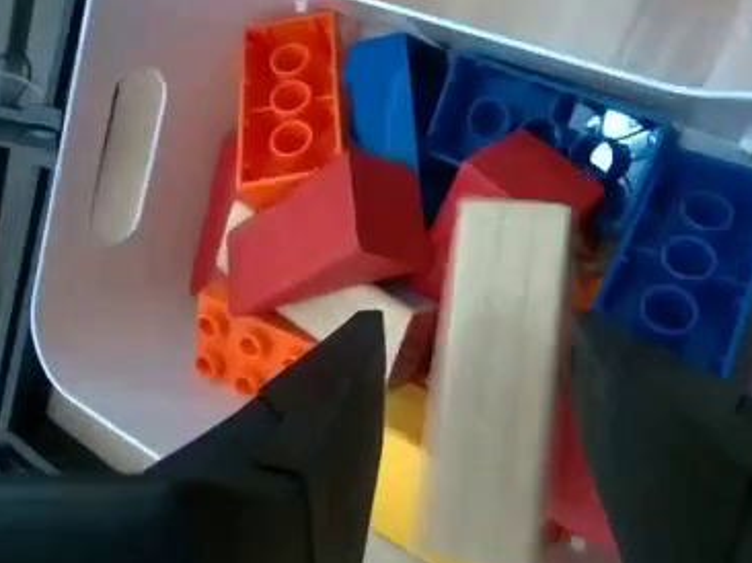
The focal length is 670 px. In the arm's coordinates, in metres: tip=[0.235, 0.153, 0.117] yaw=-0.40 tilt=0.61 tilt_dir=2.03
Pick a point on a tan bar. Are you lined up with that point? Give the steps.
Tan bar: at (490, 374)
Going straight down, the gripper lands at: (531, 325)
Offset right in the picture ≈ -0.007 m
Offset up in the picture ≈ -0.011 m
Picture right, in the arm's axes = (cos(yaw), sin(yaw)) = (cos(-0.40), sin(-0.40)) = (0.921, -0.389)
Picture up, in the arm's axes = (-sin(yaw), cos(yaw)) = (0.389, 0.921)
Move = offset right × picture right + offset up × picture up = -0.007 × (0.921, -0.389) + (-0.011) × (0.389, 0.921) = (-0.011, -0.007) m
Target = tip + move = (0.235, 0.153) + (-0.011, -0.007) = (0.224, 0.146) m
Length of the move = √((-0.011)² + (-0.007)²) = 0.013 m
Lined up (within 0.02 m)? 0.013 < 0.02, so yes
